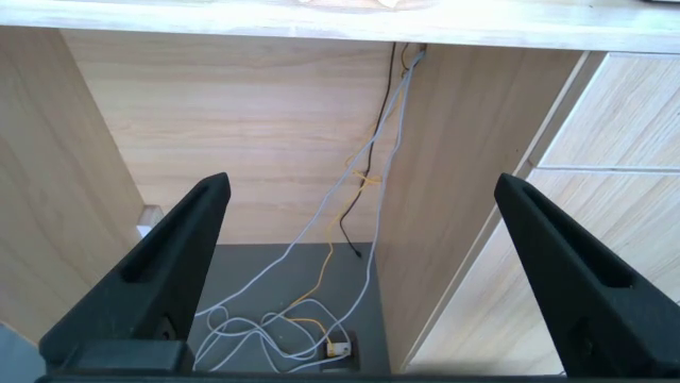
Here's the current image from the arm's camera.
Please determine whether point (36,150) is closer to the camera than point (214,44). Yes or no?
Yes.
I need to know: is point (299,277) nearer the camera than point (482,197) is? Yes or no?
No.
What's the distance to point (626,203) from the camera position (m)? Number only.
0.425
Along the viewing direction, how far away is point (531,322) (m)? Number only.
0.680
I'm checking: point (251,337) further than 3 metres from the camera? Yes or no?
No.
